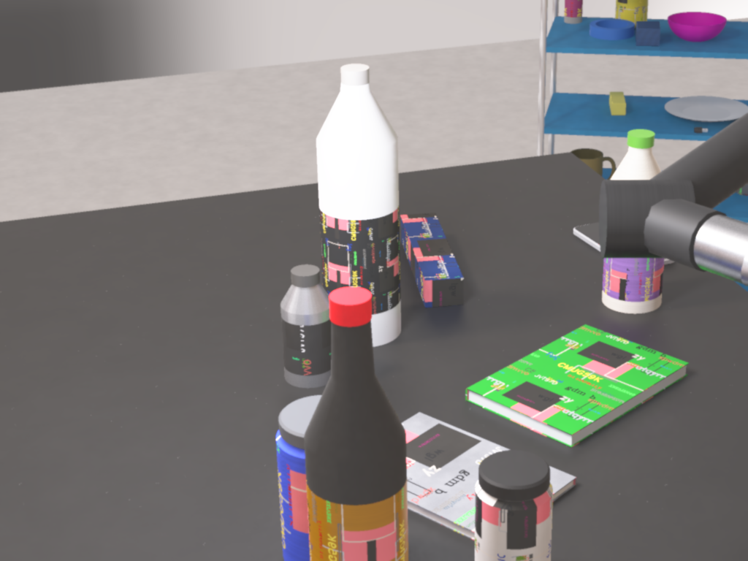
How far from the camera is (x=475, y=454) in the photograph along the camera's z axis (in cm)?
134.6

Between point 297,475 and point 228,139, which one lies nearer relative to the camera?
point 297,475

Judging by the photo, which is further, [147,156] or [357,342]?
[147,156]

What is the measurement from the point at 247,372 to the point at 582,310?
1.335 feet

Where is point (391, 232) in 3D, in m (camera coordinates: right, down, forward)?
(0.020, -0.052, 1.536)

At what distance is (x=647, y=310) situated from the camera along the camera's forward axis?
1.638m

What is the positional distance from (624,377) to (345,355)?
55.1 centimetres

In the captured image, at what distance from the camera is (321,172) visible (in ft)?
4.969

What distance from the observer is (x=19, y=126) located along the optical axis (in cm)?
520.1

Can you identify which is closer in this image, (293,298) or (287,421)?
(287,421)

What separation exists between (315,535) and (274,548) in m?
0.187

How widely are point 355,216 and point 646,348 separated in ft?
1.141

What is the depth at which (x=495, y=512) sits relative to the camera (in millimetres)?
1120

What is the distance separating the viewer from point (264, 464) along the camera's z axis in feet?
4.453

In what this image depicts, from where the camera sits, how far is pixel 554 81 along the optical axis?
3.440 m

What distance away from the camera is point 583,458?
135.3 cm

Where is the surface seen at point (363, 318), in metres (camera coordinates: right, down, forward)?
(-0.007, 0.026, 0.988)
